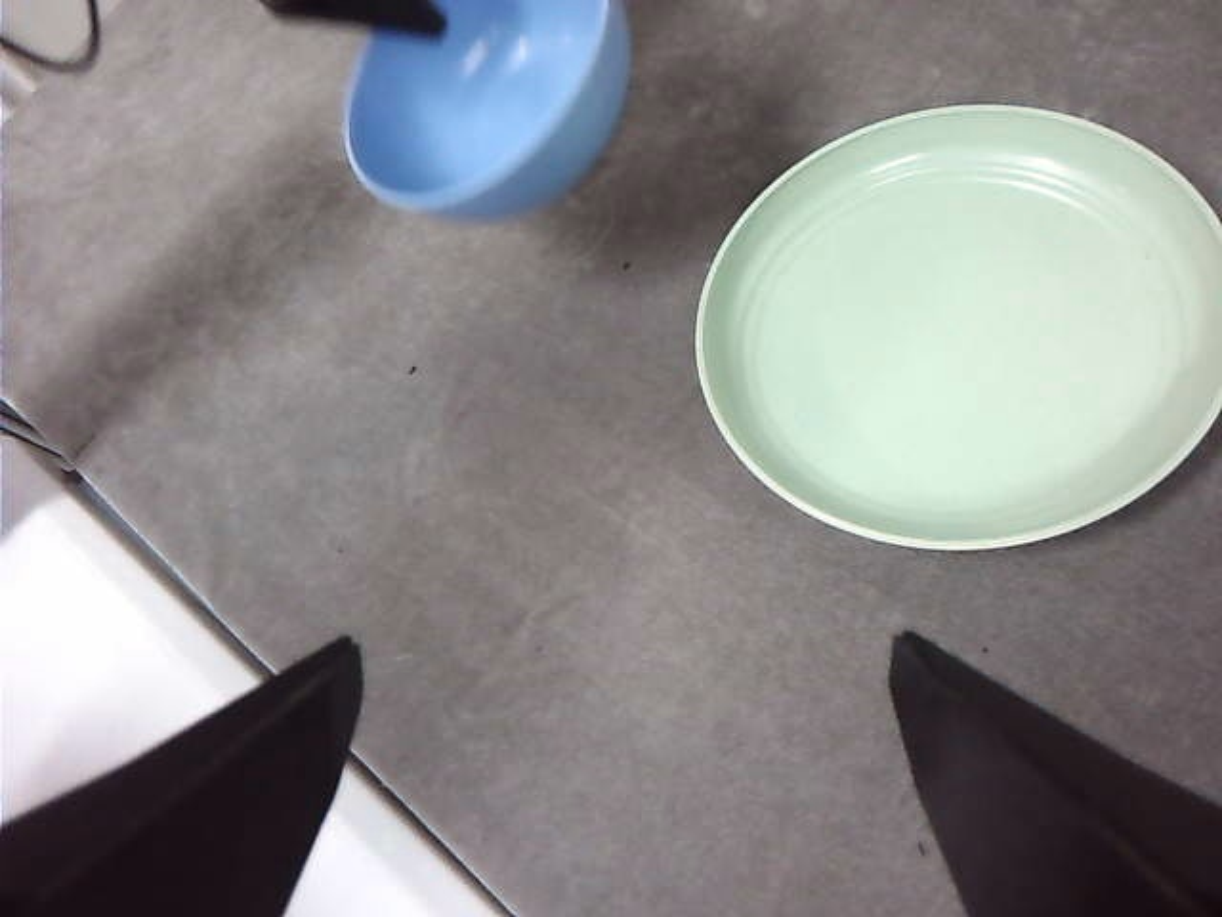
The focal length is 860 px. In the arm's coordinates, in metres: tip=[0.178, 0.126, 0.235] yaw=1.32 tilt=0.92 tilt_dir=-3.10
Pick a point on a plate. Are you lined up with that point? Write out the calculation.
Plate: pixel (967, 316)
Where the gripper would land if lowered straight down: (834, 820)
Error right in the image ≈ 0.075 m
Error up in the image ≈ 0.191 m
Image right, in the arm's axes = (cos(yaw), sin(yaw)) = (cos(1.32), sin(1.32)) = (0.248, 0.969)
Image up, in the arm's axes = (-sin(yaw), cos(yaw)) = (-0.969, 0.248)
Move = error right * image right + error up * image up = 0.075 * (0.248, 0.969) + 0.191 * (-0.969, 0.248) = (-0.166, 0.120) m
New position = tip + move = (0.178, 0.126) + (-0.166, 0.120) = (0.012, 0.246) m
Distance to move = sqrt((-0.166)^2 + 0.120^2) = 0.205 m
Lined up (within 0.02 m)? 0.205 >= 0.02, so no
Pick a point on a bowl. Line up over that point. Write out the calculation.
Bowl: pixel (499, 106)
Where the gripper would land if lowered straight down: (834, 820)
Error right in the image ≈ -0.118 m
Error up in the image ≈ 0.316 m
Image right, in the arm's axes = (cos(yaw), sin(yaw)) = (cos(1.32), sin(1.32)) = (0.248, 0.969)
Image up, in the arm's axes = (-sin(yaw), cos(yaw)) = (-0.969, 0.248)
Move = error right * image right + error up * image up = -0.118 * (0.248, 0.969) + 0.316 * (-0.969, 0.248) = (-0.335, -0.036) m
New position = tip + move = (0.178, 0.126) + (-0.335, -0.036) = (-0.157, 0.090) m
Distance to move = sqrt((-0.335)^2 + (-0.036)^2) = 0.337 m
Lined up to begin with (within 0.02 m)? 0.337 >= 0.02, so no
